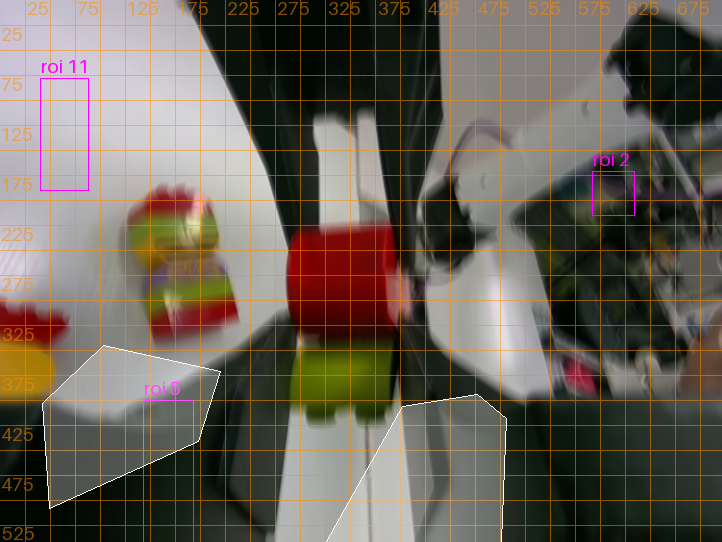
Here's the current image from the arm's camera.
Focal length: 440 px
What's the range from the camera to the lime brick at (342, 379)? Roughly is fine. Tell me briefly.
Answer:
Somewhere near 131 mm.
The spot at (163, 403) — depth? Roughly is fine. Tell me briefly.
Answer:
It's roughly 78 mm from the lens.
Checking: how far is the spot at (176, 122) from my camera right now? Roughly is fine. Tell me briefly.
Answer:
It's 466 mm away.
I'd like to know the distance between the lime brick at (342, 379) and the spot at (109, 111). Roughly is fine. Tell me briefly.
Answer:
Straight line: 412 mm.
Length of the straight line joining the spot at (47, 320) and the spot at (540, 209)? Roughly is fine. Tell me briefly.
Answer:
Close to 4430 mm.
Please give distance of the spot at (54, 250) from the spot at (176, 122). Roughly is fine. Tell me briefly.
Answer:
roughly 199 mm
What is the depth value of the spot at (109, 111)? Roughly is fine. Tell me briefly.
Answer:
Its depth is about 415 mm.
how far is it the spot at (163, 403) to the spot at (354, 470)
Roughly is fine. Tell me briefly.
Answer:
409 mm or so.
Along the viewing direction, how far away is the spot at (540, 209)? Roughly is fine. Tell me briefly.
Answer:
4238 mm or so.
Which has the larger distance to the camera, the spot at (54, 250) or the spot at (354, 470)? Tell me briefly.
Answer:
The spot at (354, 470) is farther.
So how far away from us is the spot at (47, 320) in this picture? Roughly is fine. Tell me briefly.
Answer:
I'd estimate 284 mm.
